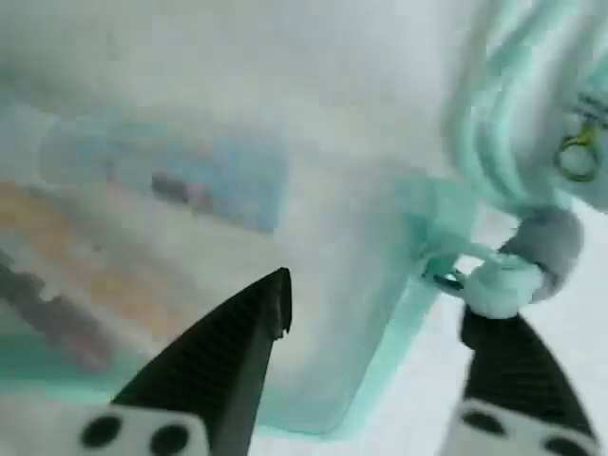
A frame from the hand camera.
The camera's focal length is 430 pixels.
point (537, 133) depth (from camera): 13.1 centimetres
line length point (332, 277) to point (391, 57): 8.1 centimetres
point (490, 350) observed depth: 9.7 centimetres
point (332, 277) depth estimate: 16.5 centimetres
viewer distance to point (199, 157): 14.2 centimetres
